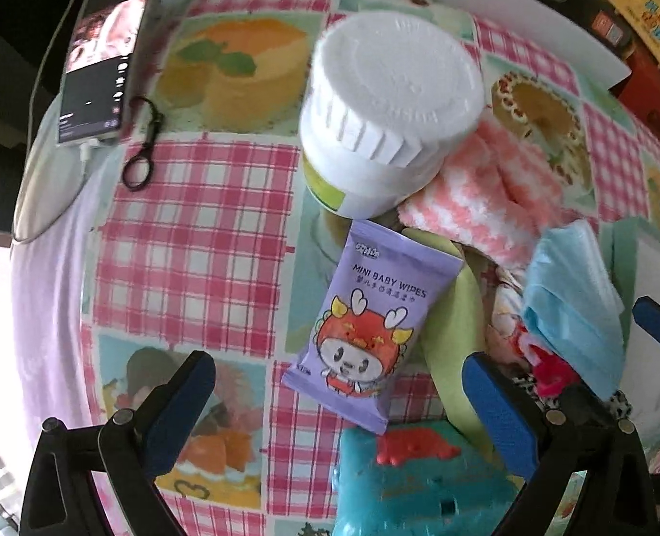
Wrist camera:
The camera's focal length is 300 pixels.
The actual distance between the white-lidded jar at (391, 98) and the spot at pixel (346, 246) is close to 10.0 centimetres.
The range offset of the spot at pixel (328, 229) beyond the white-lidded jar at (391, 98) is 9.9 centimetres.
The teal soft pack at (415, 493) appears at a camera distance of 8.4 centimetres.
